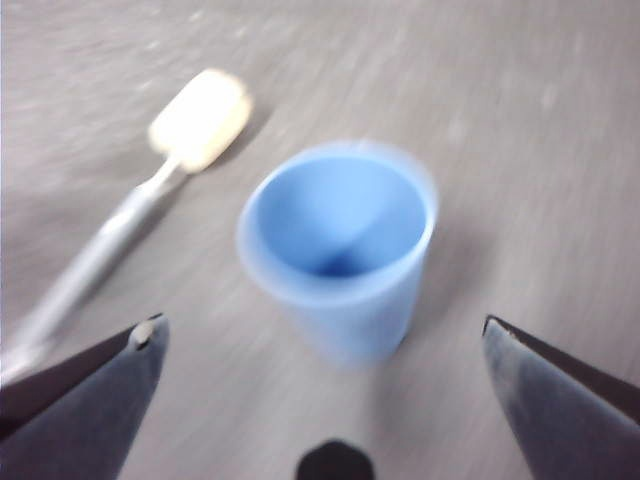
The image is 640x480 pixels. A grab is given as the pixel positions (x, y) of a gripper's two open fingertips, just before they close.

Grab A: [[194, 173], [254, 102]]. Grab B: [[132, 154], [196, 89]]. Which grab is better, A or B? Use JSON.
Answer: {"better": "A", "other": "misses"}

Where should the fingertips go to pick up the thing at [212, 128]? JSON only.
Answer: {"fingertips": [[144, 171], [185, 186]]}

